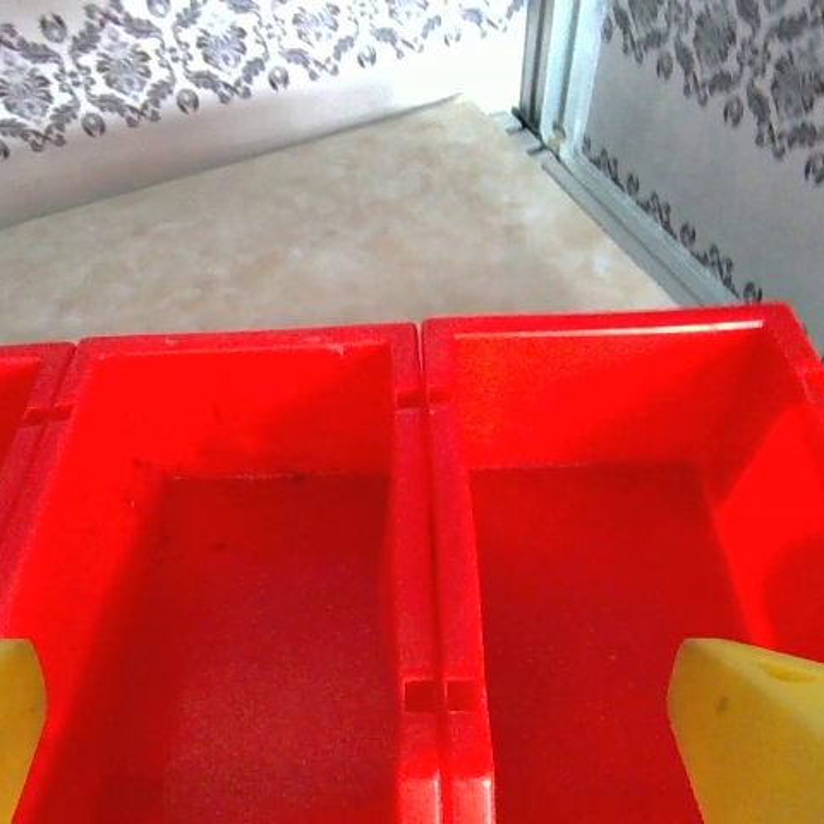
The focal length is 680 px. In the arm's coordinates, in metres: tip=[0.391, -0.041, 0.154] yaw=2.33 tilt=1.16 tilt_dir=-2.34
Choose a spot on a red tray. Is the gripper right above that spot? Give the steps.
Red tray: at (656, 481)
Going straight down, the gripper lands at: (394, 789)
Gap right in the picture: about 0.106 m
Gap up in the picture: about 0.121 m
Picture right, in the arm's axes = (cos(yaw), sin(yaw)) = (cos(2.33), sin(2.33)) = (-0.688, 0.725)
Picture up, in the arm's axes = (-sin(yaw), cos(yaw)) = (-0.725, -0.688)
Move = gap right * picture right + gap up * picture up = 0.106 * (-0.688, 0.725) + 0.121 * (-0.725, -0.688) = (-0.161, -0.006) m
Goal = tip + move = (0.391, -0.041) + (-0.161, -0.006) = (0.230, -0.047) m
Distance to move = sqrt((-0.161)^2 + (-0.006)^2) = 0.161 m
Lined up (within 0.02 m)? 0.161 >= 0.02, so no
